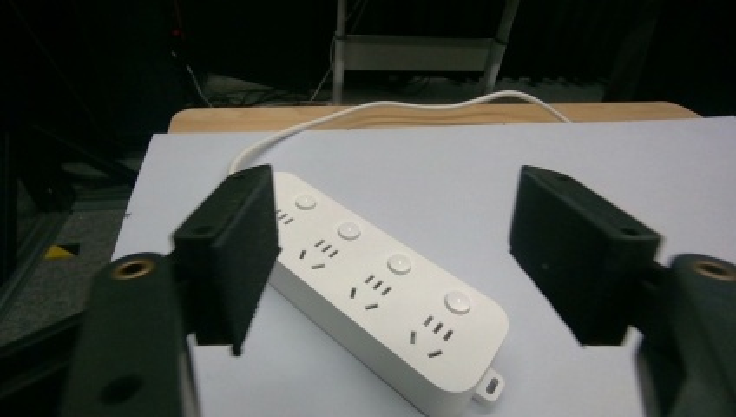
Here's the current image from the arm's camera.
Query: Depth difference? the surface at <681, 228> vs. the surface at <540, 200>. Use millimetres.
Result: 253
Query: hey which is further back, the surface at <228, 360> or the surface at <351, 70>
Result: surface at <351, 70>
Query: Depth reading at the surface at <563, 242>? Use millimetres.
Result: 88
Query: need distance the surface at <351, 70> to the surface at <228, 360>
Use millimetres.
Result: 2073
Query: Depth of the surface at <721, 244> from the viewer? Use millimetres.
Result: 338
